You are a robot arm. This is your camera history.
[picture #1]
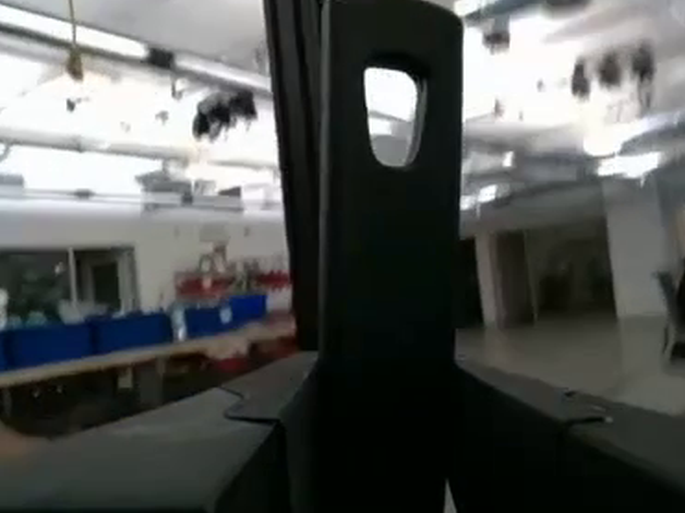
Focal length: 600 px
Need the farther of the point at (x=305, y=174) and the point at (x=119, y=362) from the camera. the point at (x=119, y=362)
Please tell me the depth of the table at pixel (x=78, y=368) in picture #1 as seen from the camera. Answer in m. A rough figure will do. 2.9 metres
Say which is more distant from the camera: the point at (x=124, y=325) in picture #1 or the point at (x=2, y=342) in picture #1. the point at (x=124, y=325) in picture #1
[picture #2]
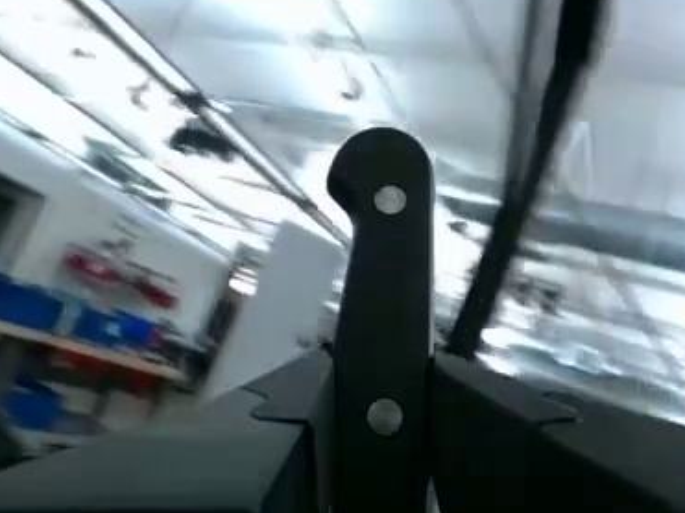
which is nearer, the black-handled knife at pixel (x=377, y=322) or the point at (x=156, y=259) the black-handled knife at pixel (x=377, y=322)
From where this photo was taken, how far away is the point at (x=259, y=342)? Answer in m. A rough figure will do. 4.3 metres
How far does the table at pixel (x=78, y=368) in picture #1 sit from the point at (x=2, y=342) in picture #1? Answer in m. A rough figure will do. 0.4 metres
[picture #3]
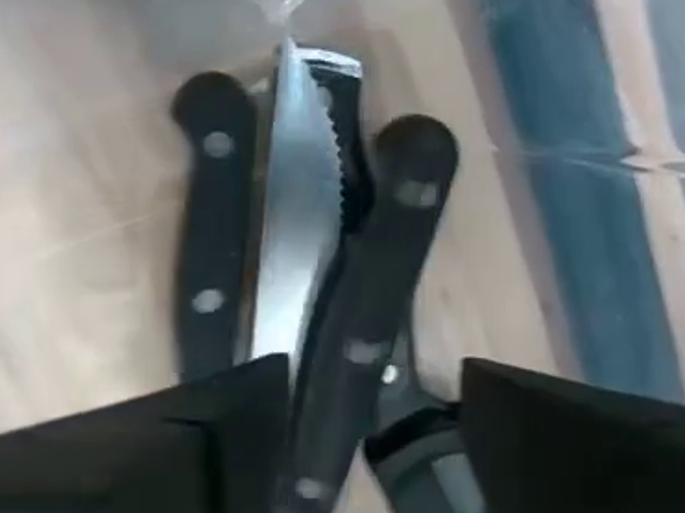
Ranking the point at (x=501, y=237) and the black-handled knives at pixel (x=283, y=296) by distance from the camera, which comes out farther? the point at (x=501, y=237)
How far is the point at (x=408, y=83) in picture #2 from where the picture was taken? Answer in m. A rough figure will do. 3.3 metres
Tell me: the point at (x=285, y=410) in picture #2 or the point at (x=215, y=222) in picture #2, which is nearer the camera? the point at (x=285, y=410) in picture #2
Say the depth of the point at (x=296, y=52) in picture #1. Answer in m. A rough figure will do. 0.4 metres
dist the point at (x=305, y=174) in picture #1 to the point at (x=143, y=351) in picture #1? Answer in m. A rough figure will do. 3.0 metres
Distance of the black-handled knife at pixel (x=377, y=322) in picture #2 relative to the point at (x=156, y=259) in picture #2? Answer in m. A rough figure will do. 5.1 metres
